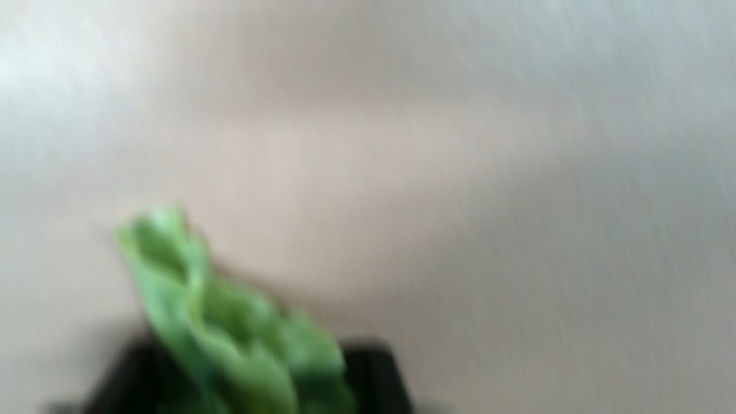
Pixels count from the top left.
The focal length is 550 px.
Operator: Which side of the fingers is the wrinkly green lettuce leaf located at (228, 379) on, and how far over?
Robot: About 0.5 cm left, I think.
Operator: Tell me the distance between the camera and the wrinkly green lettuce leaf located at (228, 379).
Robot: Estimated at 12.9 cm.
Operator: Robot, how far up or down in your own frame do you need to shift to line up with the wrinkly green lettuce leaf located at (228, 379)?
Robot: Shift 1.9 cm up to line up.
